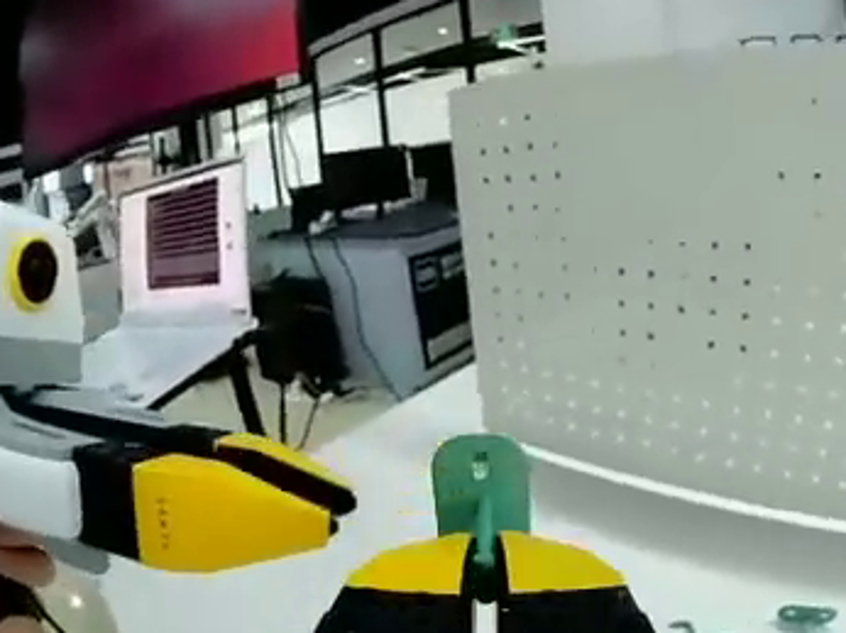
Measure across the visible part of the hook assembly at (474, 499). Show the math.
Actual size ≈ 2.6 cm
Edge pixels: (432, 502), (530, 496)
Size in the image = √((530 − 432)² + (502 − 496)²) = 98 px
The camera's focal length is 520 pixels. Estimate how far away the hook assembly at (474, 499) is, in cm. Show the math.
Depth = focal length × actual size ÷ size in the image = 520 × 2.6 ÷ 98 = 13.8 cm
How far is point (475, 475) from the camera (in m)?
0.130
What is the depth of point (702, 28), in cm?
230.6
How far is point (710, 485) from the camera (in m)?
0.400
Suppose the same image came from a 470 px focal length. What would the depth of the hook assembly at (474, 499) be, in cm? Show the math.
Depth = focal length × actual size ÷ size in the image = 470 × 2.6 ÷ 98 = 12.5 cm
